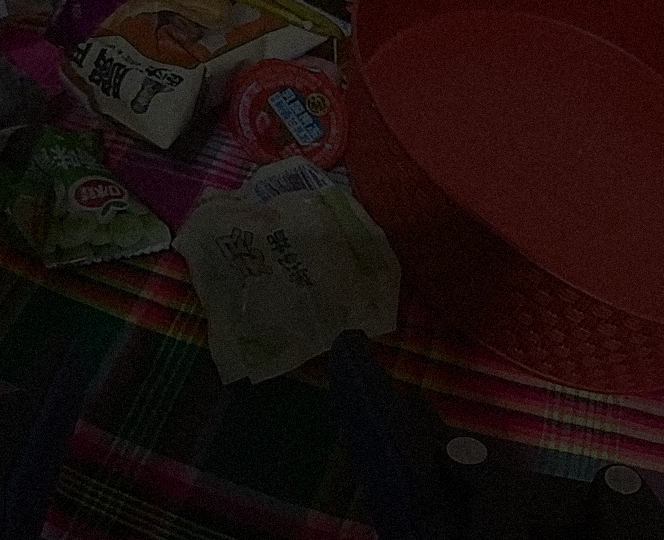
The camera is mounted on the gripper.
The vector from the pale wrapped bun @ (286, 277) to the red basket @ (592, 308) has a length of 3.5 inches.
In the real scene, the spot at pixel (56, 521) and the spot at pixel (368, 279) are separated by 4.8 inches, point to point.
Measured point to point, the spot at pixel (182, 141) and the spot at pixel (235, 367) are 4.2 inches apart.
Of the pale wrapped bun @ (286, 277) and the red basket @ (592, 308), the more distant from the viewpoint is the pale wrapped bun.
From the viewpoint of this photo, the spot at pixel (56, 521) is 5.5 inches away.
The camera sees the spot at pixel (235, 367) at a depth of 6.2 inches.
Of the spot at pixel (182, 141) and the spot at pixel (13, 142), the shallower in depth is the spot at pixel (13, 142).
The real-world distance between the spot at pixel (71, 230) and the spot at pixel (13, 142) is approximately 1.6 inches.
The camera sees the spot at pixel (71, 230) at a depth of 6.7 inches.
